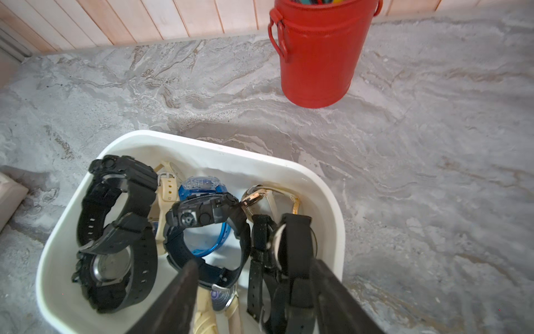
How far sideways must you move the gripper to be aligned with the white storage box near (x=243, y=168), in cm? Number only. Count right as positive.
-1.3

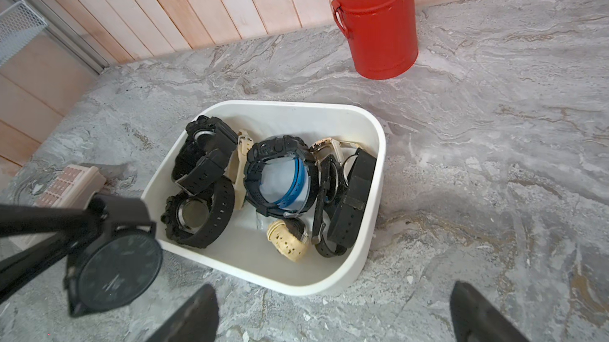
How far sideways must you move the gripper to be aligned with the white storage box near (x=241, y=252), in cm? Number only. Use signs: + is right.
-10.4

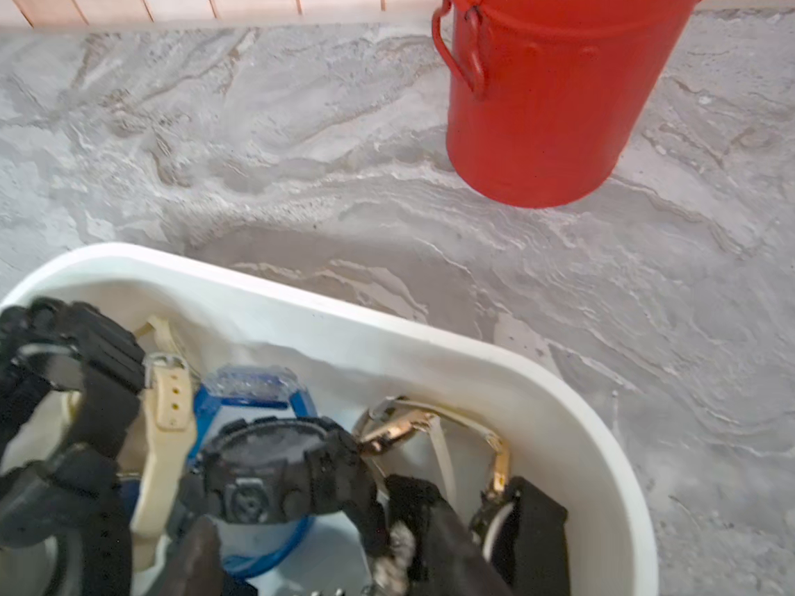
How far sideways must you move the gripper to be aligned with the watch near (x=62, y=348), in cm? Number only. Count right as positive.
-9.7

